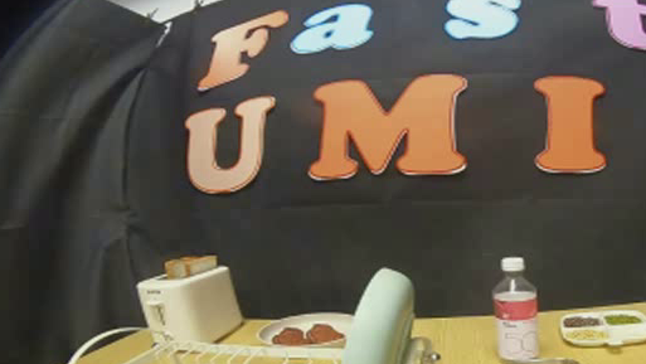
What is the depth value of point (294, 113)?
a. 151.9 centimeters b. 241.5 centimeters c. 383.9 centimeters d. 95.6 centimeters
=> d
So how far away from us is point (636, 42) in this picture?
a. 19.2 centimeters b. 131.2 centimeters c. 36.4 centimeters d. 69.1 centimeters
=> d
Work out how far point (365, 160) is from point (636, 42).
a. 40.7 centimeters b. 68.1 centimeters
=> b
